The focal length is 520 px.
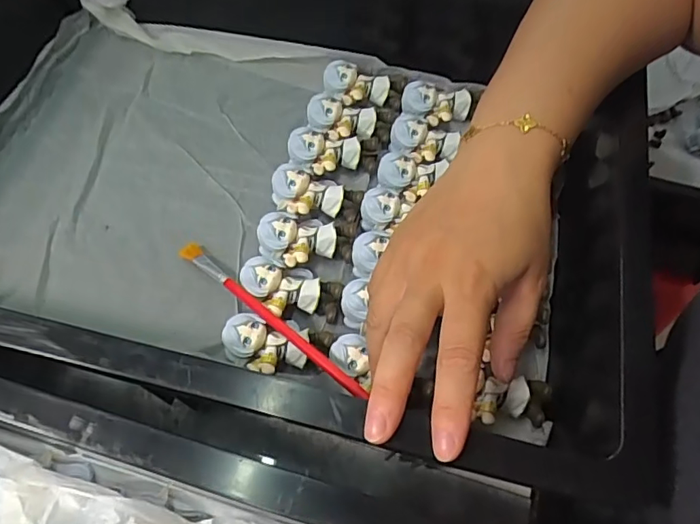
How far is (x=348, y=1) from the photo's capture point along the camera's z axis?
42.9cm

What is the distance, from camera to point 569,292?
0.338 meters

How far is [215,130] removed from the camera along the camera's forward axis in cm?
39.8

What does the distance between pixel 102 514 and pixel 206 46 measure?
34.0cm

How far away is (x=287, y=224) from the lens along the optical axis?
0.334 m

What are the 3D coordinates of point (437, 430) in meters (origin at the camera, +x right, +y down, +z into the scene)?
(0.035, 0.068, 0.212)

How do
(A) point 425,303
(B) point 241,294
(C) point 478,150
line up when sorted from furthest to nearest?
(B) point 241,294 → (C) point 478,150 → (A) point 425,303

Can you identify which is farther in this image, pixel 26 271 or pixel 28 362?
pixel 26 271

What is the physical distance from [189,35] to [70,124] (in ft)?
0.382

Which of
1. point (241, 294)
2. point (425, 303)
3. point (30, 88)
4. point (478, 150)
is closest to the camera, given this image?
point (425, 303)

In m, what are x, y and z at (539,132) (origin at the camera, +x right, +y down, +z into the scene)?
(0.091, -0.062, 0.251)

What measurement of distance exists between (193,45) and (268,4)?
0.232ft

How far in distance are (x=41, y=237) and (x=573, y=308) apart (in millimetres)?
350

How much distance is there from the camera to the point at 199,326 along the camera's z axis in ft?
1.058

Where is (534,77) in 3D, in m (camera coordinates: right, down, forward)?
(0.092, -0.093, 0.262)

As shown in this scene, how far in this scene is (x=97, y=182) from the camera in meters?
0.370

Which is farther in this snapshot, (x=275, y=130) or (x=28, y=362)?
(x=275, y=130)

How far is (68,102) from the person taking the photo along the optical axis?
0.398 metres

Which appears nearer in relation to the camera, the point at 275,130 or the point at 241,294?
the point at 241,294

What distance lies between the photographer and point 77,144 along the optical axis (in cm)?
38.3

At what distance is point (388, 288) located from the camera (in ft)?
0.842

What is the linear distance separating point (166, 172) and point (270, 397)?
8.62 inches

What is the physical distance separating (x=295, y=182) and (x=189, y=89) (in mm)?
138
